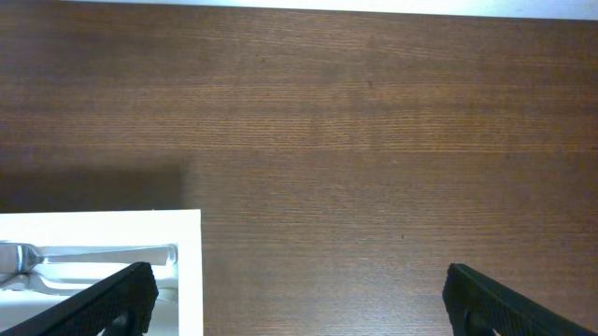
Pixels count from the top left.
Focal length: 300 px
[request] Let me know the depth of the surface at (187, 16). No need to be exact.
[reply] 31 centimetres
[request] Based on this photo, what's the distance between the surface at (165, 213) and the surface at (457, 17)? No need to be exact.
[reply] 35 centimetres
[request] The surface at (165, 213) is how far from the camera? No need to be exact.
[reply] 24 centimetres
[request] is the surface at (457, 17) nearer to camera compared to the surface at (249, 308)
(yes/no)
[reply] no
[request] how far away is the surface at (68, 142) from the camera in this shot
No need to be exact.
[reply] 29 centimetres
